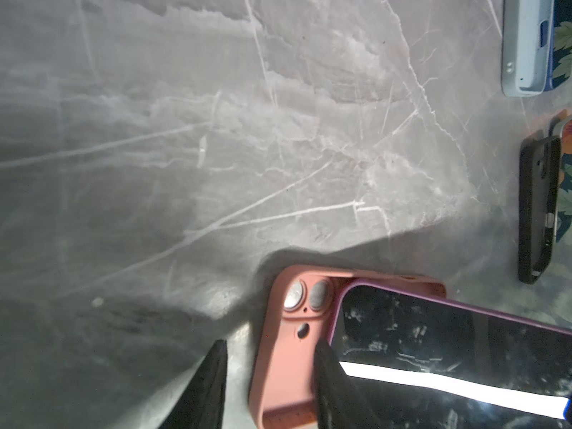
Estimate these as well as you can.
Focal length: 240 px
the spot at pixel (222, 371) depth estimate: 8.0 cm
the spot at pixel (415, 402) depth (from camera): 11.9 cm
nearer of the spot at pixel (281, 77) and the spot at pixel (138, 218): The spot at pixel (138, 218)
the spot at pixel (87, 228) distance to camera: 7.3 cm
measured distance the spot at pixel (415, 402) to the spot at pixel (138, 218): 14.7 cm
